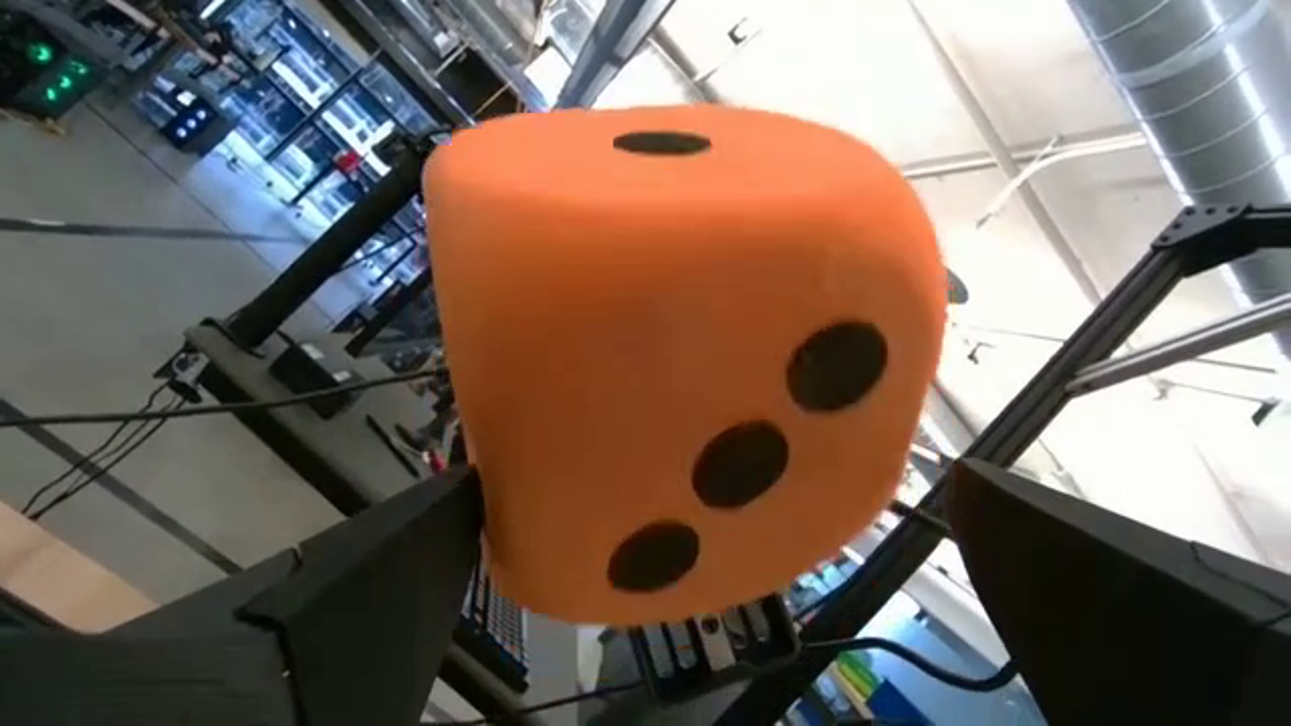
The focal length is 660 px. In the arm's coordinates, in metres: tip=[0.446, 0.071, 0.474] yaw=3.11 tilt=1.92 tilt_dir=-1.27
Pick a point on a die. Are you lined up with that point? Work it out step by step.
Die: pixel (686, 345)
Where the gripper would land if it went straight down: (650, 553)
Gap right in the image ~ -0.016 m (measured in the arm's xy plane; from this camera angle, the point appears right of the landing spot)
Gap up in the image ~ -0.025 m (measured in the arm's xy plane; from this camera angle, the point appears above the landing spot)
Image right, in the arm's axes = (cos(yaw), sin(yaw)) = (cos(3.11), sin(3.11)) = (-1.000, 0.032)
Image up, in the arm's axes = (-sin(yaw), cos(yaw)) = (-0.032, -1.000)
Move = gap right * image right + gap up * image up = -0.016 * (-1.000, 0.032) + (-0.025) * (-0.032, -1.000) = (0.017, 0.024) m
Target = tip + move = (0.446, 0.071) + (0.017, 0.024) = (0.463, 0.095) m
Length of the move = sqrt(0.017**2 + 0.024**2) = 0.029 m
Lined up (within 0.02 m)? 0.029 >= 0.02, so no
